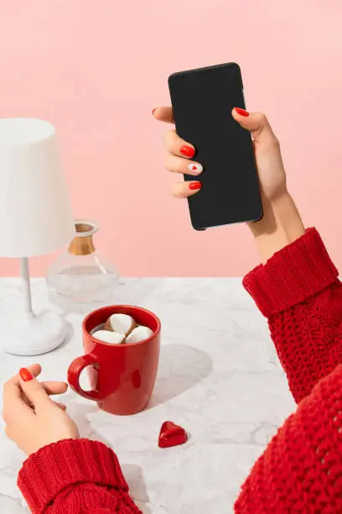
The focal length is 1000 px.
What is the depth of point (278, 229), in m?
1.13
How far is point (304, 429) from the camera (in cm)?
82.0
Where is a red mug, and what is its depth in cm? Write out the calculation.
Pixel: (118, 364)
Edges: (111, 413), (126, 306)
Size in the image = √((126 - 111)² + (413 - 306)²) = 108 px
Real size ≈ 11.5 cm
Depth = focal length × real size / size in the image = 1000 × 11.5 / 108 = 106.5 cm
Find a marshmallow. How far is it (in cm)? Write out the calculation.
Pixel: (109, 337)
Edges: (92, 333), (124, 339)
Size in the image = √((124 - 92)² + (339 - 333)²) = 33 px
Real size ≈ 3.5 cm
Depth = focal length × real size / size in the image = 1000 × 3.5 / 33 = 106.1 cm
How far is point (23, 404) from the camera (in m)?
1.03
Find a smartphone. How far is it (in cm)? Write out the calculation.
Pixel: (217, 144)
Edges: (202, 69), (232, 222)
Size in the image = √((232 - 202)² + (222 - 69)²) = 156 px
Real size ≈ 16.2 cm
Depth = focal length × real size / size in the image = 1000 × 16.2 / 156 = 103.8 cm
